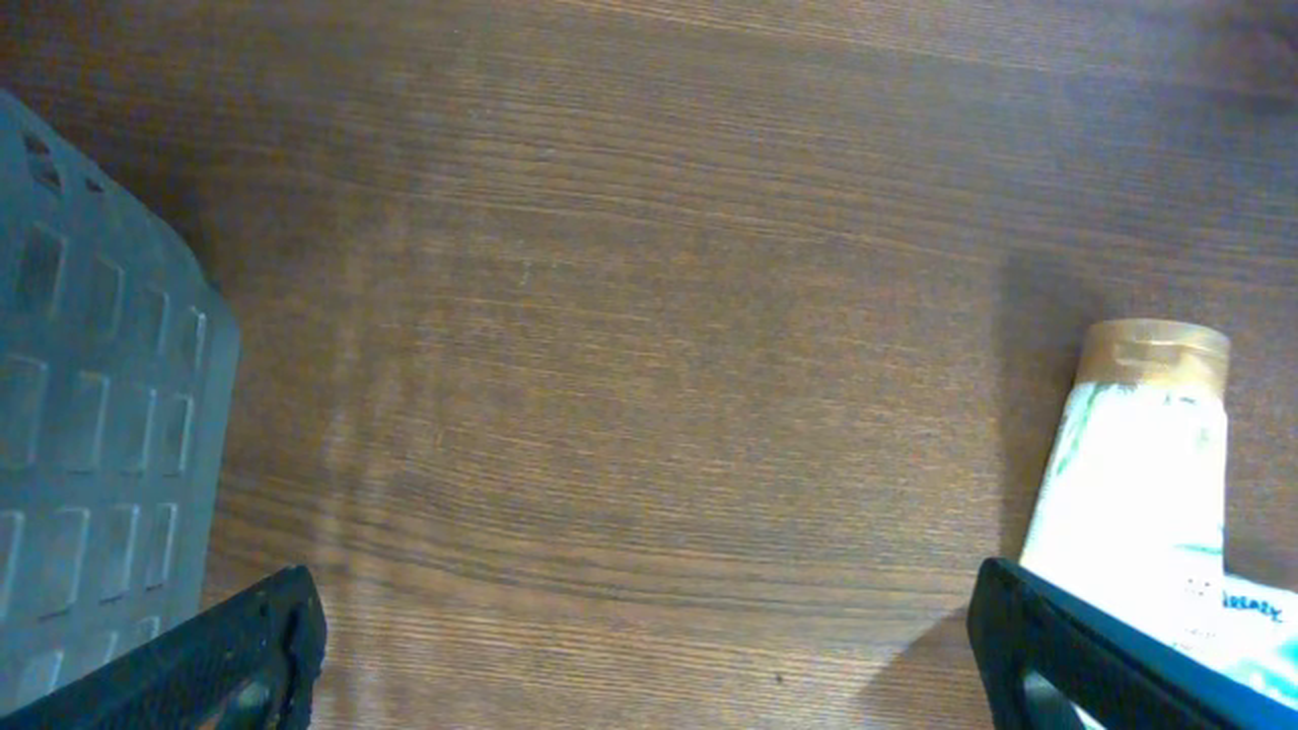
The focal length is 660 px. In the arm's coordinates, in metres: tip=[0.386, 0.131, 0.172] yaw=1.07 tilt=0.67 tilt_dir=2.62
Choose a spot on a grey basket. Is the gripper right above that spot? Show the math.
Grey basket: at (92, 386)
Going straight down, the gripper lands at: (639, 540)
Offset right in the picture ~ -0.159 m
Offset up in the picture ~ 0.045 m
Picture right, in the arm's axes = (cos(yaw), sin(yaw)) = (cos(1.07), sin(1.07)) = (0.480, 0.877)
Picture up, in the arm's axes = (-sin(yaw), cos(yaw)) = (-0.877, 0.480)
Move = offset right * picture right + offset up * picture up = -0.159 * (0.480, 0.877) + 0.045 * (-0.877, 0.480) = (-0.116, -0.118) m
Target = tip + move = (0.386, 0.131) + (-0.116, -0.118) = (0.270, 0.013) m
Distance to move = sqrt((-0.116)**2 + (-0.118)**2) = 0.165 m
Lined up (within 0.02 m)? 0.165 >= 0.02, so no
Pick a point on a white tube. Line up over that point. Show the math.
White tube: at (1138, 477)
Going straight down, the gripper lands at: (639, 540)
Offset right in the picture ~ 0.195 m
Offset up in the picture ~ 0.026 m
Picture right, in the arm's axes = (cos(yaw), sin(yaw)) = (cos(1.07), sin(1.07)) = (0.480, 0.877)
Picture up, in the arm's axes = (-sin(yaw), cos(yaw)) = (-0.877, 0.480)
Move = offset right * picture right + offset up * picture up = 0.195 * (0.480, 0.877) + 0.026 * (-0.877, 0.480) = (0.071, 0.183) m
Target = tip + move = (0.386, 0.131) + (0.071, 0.183) = (0.457, 0.314) m
Distance to move = sqrt(0.071**2 + 0.183**2) = 0.196 m
Already lined up (within 0.02 m)? 0.196 >= 0.02, so no
